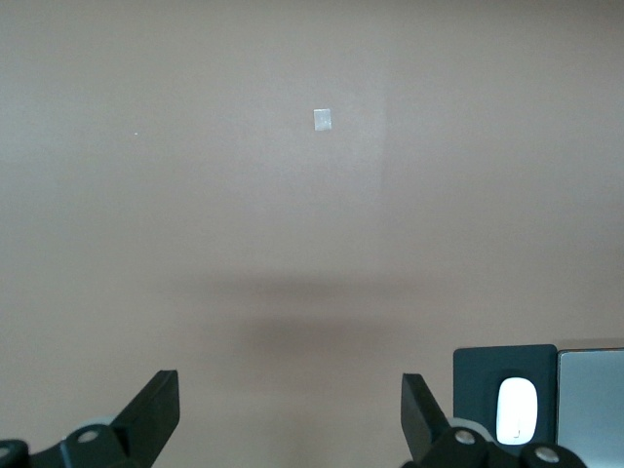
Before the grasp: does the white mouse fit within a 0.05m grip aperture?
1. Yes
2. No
2. No
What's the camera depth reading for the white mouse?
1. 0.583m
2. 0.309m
1. 0.583m
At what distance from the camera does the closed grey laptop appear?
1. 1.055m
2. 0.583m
2. 0.583m
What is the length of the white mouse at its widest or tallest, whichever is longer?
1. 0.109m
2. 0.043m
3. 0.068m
1. 0.109m
